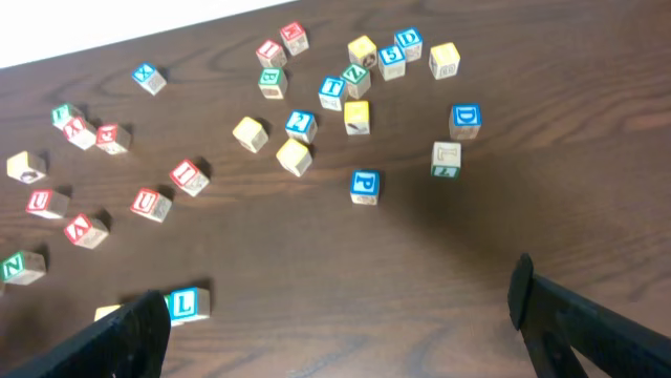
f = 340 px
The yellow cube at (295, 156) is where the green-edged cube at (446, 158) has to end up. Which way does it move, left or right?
left
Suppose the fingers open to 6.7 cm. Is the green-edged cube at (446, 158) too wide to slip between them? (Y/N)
N
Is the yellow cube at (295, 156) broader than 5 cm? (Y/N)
N
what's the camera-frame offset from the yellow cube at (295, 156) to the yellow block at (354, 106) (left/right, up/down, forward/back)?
right 7.4 cm; up 6.5 cm; forward 1.5 cm
